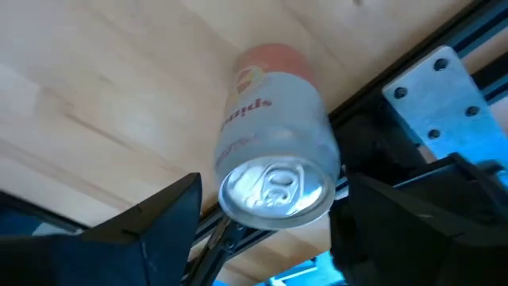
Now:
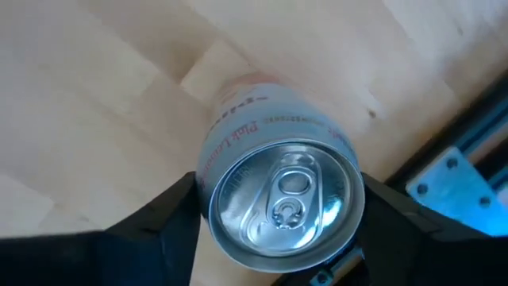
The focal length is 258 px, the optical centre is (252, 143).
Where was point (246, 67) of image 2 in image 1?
out of view
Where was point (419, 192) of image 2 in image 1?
[397, 95]
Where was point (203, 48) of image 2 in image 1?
out of view
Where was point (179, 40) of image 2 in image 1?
out of view
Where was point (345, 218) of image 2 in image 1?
moved
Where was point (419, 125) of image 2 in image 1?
[413, 20]
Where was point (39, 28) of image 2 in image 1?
out of view
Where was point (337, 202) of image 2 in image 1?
moved
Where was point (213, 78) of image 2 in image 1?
out of view
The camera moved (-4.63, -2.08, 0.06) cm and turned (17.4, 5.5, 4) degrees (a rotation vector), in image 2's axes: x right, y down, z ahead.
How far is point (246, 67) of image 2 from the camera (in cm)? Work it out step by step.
Same point in image 1: out of view, so can't triangulate
Depth ~ 18.7 cm
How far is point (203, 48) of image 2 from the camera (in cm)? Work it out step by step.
Same point in image 1: out of view, so can't triangulate
Depth ~ 18.1 cm
